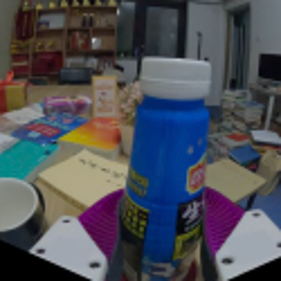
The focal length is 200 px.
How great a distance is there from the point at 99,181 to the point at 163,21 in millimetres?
3595

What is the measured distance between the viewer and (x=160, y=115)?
8.5cm

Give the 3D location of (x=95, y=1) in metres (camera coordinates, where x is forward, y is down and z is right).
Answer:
(2.554, -2.219, -0.808)

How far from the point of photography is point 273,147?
1.581 meters

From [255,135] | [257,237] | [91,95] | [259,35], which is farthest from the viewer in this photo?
[259,35]

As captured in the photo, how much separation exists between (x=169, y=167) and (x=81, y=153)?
1.175ft

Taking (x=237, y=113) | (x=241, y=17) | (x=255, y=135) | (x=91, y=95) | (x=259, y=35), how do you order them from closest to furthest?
(x=91, y=95), (x=255, y=135), (x=237, y=113), (x=259, y=35), (x=241, y=17)

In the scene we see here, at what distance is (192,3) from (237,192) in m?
3.640

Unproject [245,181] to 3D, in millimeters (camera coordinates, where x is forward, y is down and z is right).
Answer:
(860, 218, 512)

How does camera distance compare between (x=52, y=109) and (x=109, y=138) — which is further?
(x=52, y=109)

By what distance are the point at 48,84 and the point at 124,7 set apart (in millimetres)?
1890

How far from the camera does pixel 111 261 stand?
0.072 m

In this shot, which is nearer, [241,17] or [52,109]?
[52,109]

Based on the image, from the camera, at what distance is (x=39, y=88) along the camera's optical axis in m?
1.312

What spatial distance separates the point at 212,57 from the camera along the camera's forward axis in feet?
11.490

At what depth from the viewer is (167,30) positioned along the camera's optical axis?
3.194m

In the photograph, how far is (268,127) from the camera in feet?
6.964

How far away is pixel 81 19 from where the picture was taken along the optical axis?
2.682 m

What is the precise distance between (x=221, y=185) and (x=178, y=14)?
342.5 cm

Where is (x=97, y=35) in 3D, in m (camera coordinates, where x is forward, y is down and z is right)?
(2.867, -1.712, -0.752)

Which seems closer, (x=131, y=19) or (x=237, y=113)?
(x=237, y=113)

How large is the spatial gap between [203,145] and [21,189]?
0.167 m

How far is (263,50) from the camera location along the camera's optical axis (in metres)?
2.221
